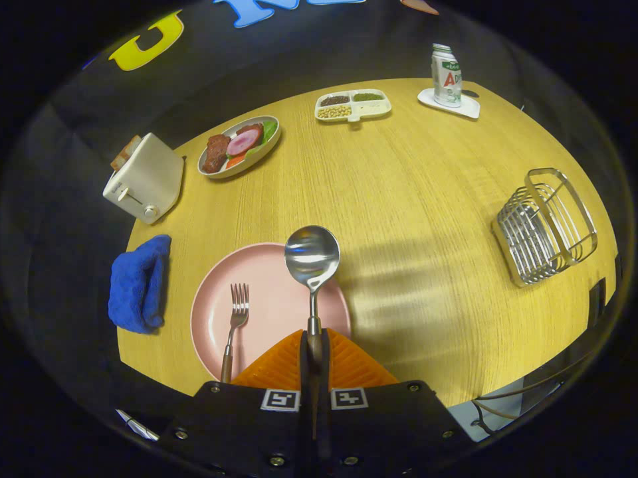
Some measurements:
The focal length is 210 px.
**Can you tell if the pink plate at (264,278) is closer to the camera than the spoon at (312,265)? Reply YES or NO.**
NO

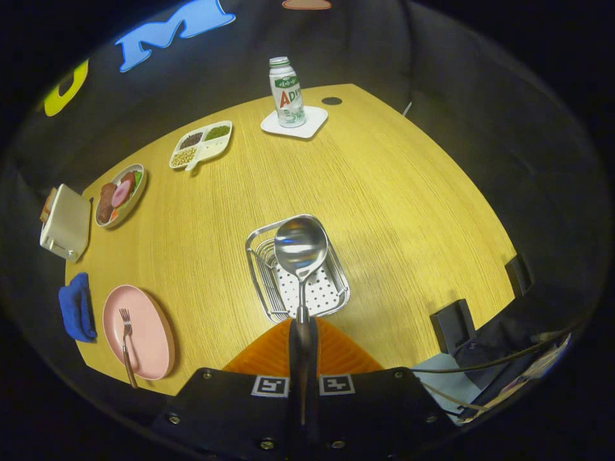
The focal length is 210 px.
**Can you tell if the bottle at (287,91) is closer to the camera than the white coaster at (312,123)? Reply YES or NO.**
YES

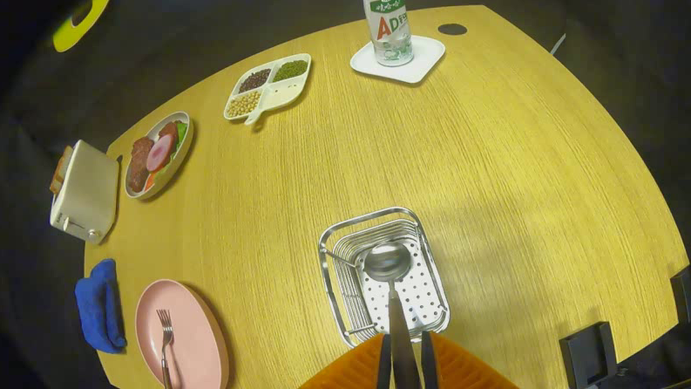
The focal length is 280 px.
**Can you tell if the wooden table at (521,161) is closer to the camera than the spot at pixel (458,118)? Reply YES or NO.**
YES

